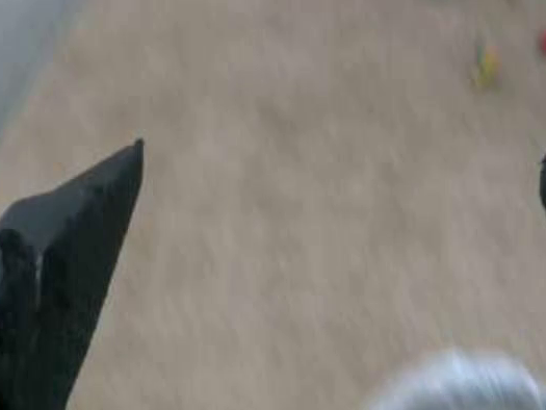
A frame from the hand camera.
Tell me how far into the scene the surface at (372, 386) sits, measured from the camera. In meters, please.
0.607 meters.
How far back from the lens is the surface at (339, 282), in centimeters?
70.2 centimeters.
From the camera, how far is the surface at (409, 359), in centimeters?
62.7 centimeters.
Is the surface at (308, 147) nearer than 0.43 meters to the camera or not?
No.
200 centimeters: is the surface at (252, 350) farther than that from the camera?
No.
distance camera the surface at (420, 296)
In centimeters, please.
68.1 centimeters.
